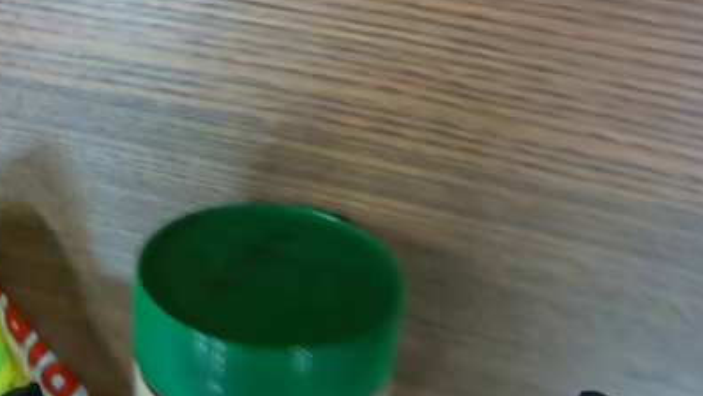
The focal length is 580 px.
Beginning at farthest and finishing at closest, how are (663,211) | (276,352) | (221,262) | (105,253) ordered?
(105,253), (663,211), (221,262), (276,352)

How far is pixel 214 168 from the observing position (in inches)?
6.69

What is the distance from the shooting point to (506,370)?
0.18 meters

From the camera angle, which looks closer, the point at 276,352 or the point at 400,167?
the point at 276,352

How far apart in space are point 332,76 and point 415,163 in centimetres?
3.3

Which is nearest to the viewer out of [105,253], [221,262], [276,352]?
[276,352]

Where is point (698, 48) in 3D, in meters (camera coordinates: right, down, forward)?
(0.082, -0.035, 0.141)

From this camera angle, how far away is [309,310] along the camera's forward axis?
12.5cm

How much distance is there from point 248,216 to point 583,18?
9.8 cm

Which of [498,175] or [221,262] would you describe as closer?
[221,262]

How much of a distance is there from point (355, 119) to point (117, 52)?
71 millimetres

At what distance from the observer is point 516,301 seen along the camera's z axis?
17.4 centimetres

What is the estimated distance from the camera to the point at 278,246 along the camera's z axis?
0.476ft

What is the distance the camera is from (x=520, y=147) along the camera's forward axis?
0.511ft

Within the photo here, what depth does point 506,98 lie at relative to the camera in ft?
0.50

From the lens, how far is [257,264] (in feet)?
0.45

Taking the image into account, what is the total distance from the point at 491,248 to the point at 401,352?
4.6cm

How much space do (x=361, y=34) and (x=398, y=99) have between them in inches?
0.77

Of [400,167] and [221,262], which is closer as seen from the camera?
[221,262]

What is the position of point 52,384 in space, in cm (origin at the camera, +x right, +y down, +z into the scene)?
(-10.9, 6.8, 19.9)

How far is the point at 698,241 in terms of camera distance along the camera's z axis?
0.16 meters

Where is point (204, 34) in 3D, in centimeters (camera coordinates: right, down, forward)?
(-4.0, -4.5, 15.5)
